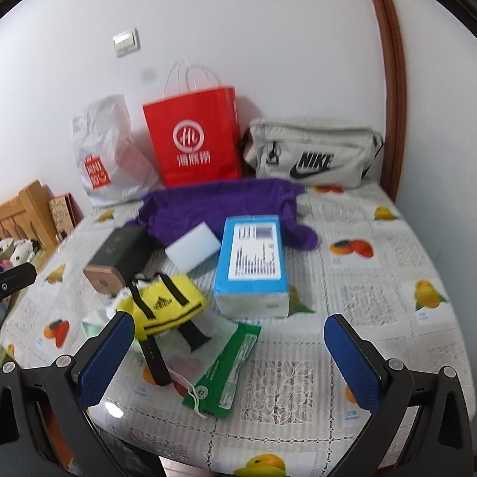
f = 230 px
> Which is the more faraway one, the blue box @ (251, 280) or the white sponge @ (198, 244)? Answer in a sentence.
Of the blue box @ (251, 280) and the white sponge @ (198, 244), the more remote from the camera is the white sponge.
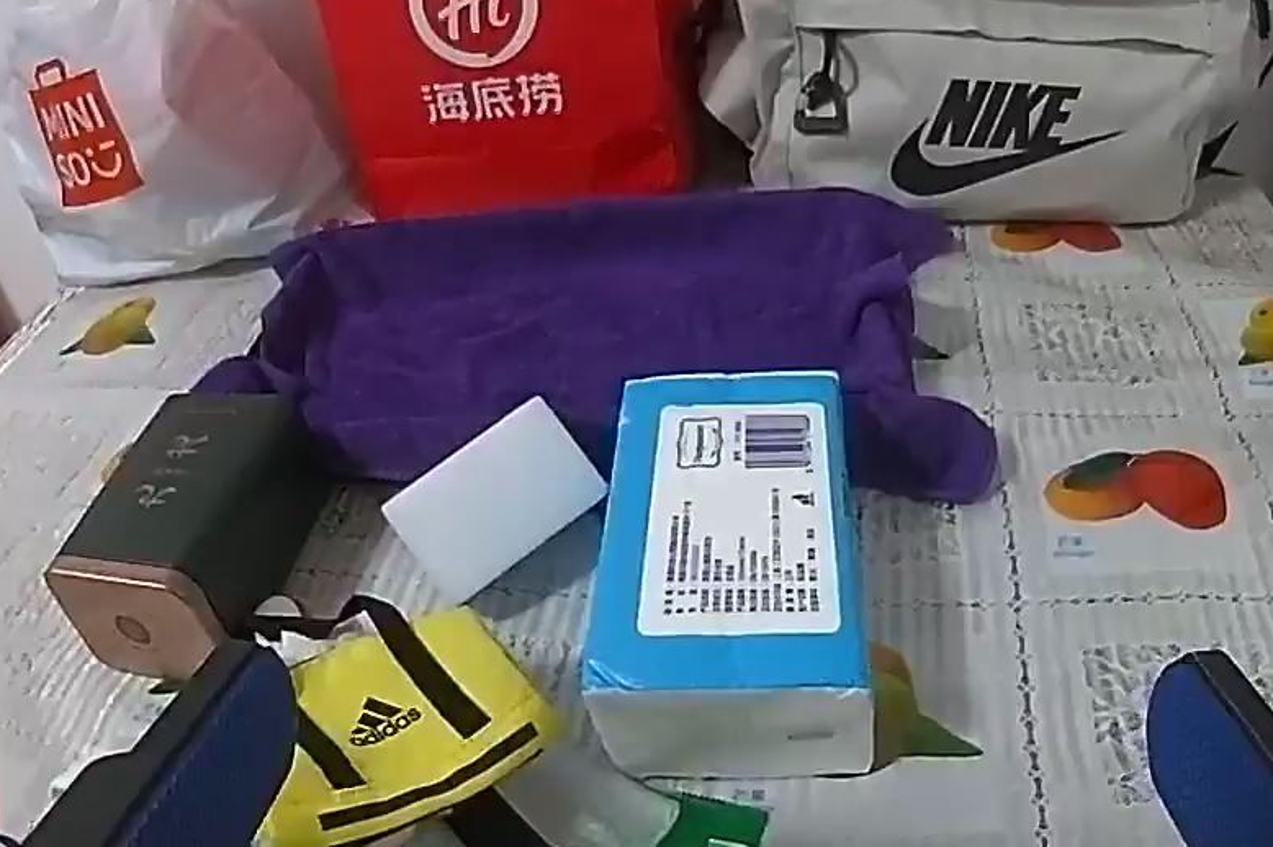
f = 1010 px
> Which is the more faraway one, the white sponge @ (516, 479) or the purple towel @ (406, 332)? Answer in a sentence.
Of the white sponge @ (516, 479) and the purple towel @ (406, 332), the more remote from the camera is the purple towel.
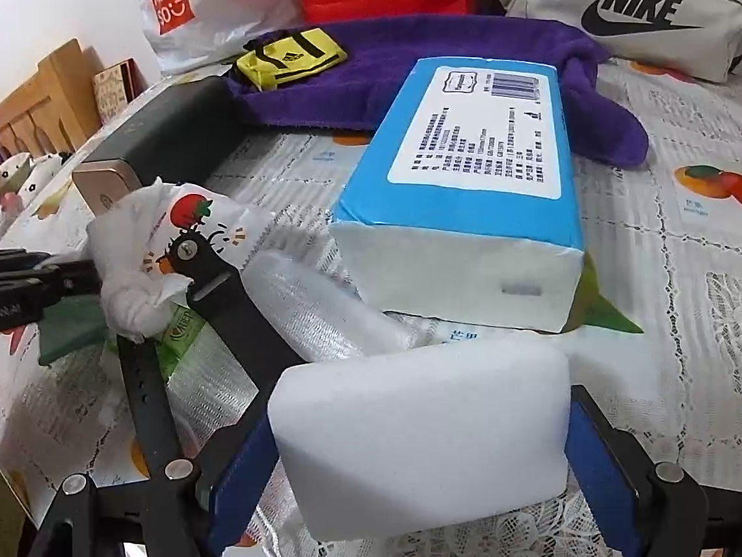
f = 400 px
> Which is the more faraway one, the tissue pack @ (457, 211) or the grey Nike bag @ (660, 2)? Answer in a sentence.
Of the tissue pack @ (457, 211) and the grey Nike bag @ (660, 2), the more remote from the camera is the grey Nike bag.
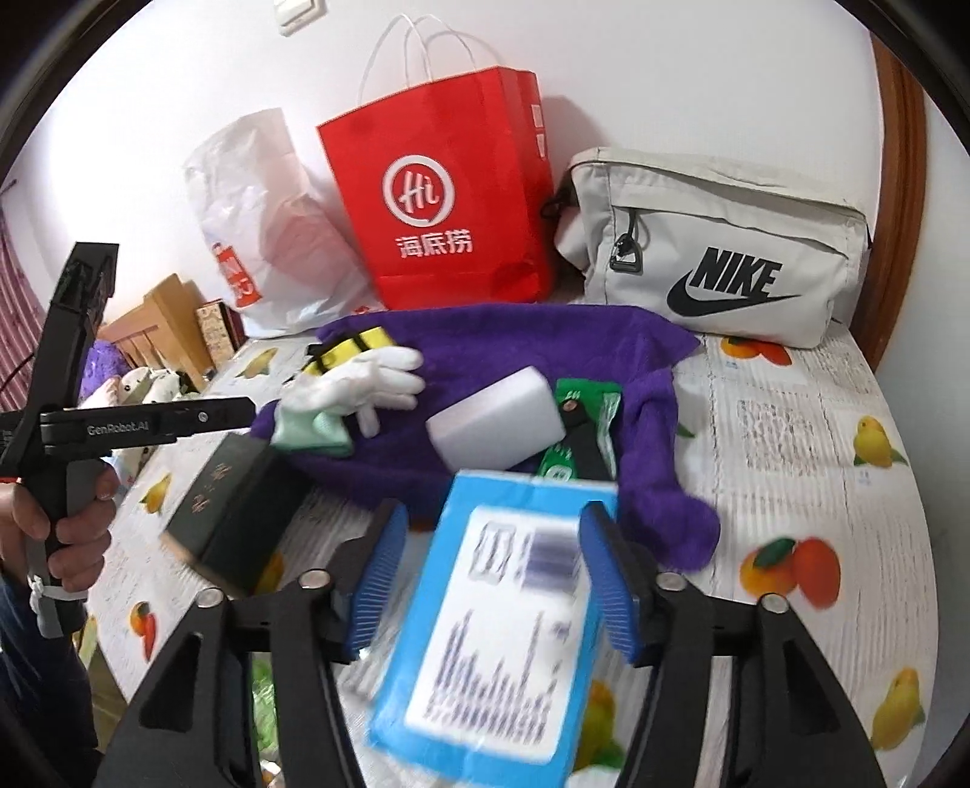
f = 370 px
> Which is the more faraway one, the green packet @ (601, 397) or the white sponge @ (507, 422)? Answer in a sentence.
Of the green packet @ (601, 397) and the white sponge @ (507, 422), the more remote from the camera is the green packet.
